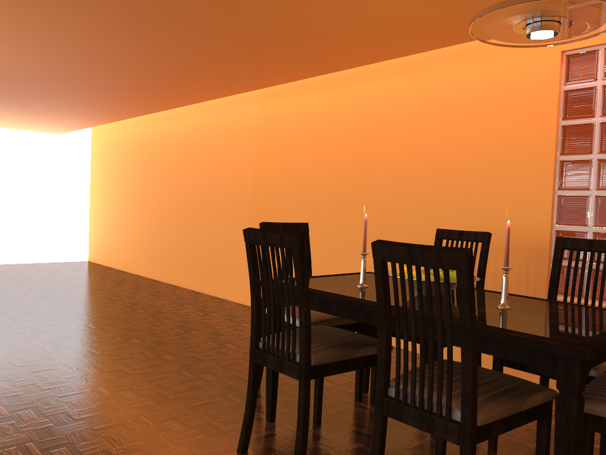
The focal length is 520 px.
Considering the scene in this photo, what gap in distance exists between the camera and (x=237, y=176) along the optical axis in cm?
471

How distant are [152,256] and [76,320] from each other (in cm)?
217

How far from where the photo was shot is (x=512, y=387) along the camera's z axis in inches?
55.8

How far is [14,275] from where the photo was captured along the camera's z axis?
226 inches

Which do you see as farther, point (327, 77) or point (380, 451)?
point (327, 77)

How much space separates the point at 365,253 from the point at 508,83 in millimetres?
1471

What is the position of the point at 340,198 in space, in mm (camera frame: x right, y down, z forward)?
(270, -210, 3768)

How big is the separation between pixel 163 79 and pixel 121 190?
10.7 ft

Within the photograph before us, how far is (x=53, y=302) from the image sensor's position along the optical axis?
438 centimetres

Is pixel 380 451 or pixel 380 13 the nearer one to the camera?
pixel 380 451

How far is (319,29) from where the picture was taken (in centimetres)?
246

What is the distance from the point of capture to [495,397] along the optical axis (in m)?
1.34

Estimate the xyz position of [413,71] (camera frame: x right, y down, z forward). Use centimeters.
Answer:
(70, -98, 331)

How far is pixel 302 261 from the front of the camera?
1.63 metres

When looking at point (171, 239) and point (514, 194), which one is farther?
point (171, 239)

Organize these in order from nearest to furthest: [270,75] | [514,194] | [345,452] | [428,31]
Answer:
[345,452] → [428,31] → [514,194] → [270,75]

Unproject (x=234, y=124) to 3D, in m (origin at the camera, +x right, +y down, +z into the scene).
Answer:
(-0.62, -0.93, 4.75)

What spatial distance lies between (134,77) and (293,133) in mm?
1243

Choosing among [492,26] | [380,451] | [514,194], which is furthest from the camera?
[514,194]

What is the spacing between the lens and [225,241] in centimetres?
484

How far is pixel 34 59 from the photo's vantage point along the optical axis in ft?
10.6

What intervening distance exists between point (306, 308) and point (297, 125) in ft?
8.79

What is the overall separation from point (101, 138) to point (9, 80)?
3231 millimetres
